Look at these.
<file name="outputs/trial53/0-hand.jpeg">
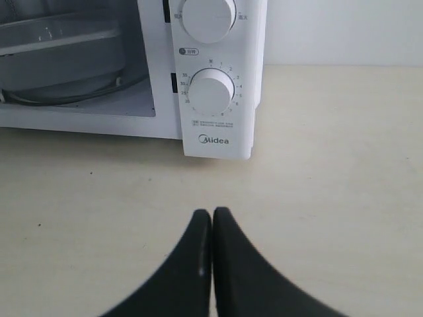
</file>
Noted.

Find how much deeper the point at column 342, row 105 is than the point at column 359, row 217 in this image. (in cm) 17.8 centimeters more distance.
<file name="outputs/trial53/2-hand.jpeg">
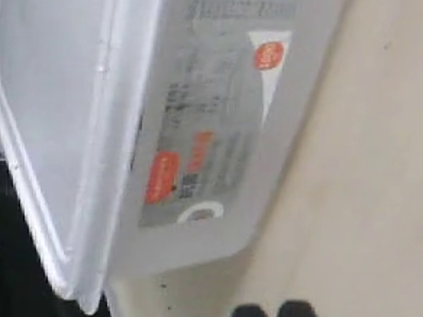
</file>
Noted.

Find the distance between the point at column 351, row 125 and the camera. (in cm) Maybe 18.6 centimeters.
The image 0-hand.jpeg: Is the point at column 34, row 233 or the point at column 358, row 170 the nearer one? Pretty sure it's the point at column 34, row 233.
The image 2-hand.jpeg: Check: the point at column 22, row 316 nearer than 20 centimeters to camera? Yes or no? no
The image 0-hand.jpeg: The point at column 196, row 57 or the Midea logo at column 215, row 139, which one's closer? It's the point at column 196, row 57.
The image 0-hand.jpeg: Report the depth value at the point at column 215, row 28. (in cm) Close to 28.3 centimeters.
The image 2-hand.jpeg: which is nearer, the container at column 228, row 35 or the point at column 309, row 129 The container at column 228, row 35 is closest.
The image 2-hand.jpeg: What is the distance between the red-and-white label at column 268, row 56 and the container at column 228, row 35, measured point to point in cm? Roughly 1.5 centimeters in a straight line.
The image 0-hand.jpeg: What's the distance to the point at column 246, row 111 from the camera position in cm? 33.6 centimeters or so.
